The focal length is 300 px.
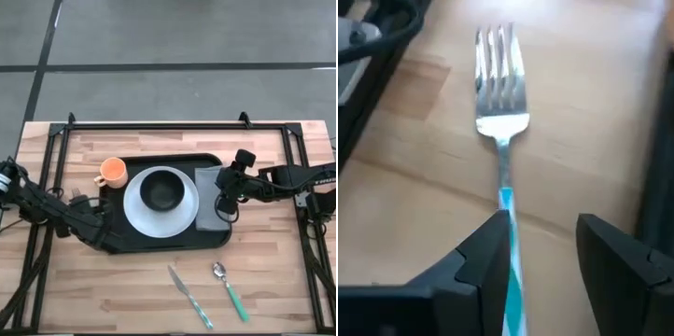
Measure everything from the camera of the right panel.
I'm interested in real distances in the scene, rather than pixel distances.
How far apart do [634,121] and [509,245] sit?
0.343ft

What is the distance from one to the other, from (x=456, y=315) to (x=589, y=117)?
13.9 centimetres

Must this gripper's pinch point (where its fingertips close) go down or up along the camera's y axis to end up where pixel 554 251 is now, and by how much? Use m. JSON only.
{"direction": "down", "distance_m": 0.020}

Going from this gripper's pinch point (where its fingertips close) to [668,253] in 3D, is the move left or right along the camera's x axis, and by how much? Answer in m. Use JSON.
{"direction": "right", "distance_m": 0.061}

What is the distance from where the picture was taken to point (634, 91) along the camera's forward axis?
162 mm

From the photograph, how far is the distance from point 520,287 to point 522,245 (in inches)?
0.76

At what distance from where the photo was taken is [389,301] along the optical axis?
3.5 centimetres

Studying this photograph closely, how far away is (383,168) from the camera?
172mm

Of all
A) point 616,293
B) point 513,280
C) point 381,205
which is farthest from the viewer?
point 381,205

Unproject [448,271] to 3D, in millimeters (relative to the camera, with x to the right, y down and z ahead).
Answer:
(-12, 22, 64)

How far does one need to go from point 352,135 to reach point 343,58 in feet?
0.142

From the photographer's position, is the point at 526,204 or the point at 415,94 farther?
the point at 415,94

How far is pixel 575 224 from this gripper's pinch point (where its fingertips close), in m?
0.043

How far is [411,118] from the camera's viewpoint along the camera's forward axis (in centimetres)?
17.9

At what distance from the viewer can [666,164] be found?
142 mm

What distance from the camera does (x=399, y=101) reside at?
0.603 feet

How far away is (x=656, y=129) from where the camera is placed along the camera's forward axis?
149 millimetres

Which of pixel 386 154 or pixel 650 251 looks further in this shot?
pixel 386 154

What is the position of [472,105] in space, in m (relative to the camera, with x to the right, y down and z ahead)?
(-0.019, -0.036, 0.176)

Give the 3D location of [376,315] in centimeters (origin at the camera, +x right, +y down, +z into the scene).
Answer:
(-1.5, 1.7, 3.6)

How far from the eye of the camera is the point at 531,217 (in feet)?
0.498

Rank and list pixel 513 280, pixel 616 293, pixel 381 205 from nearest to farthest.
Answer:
pixel 616 293 < pixel 513 280 < pixel 381 205

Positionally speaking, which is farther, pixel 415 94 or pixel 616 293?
pixel 415 94

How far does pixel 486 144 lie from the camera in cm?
16.7

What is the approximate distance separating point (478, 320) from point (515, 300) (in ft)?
0.287

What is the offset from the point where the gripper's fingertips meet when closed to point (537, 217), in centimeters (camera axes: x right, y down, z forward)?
(0.2, 0.5, 4.2)

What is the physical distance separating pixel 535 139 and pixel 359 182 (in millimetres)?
101
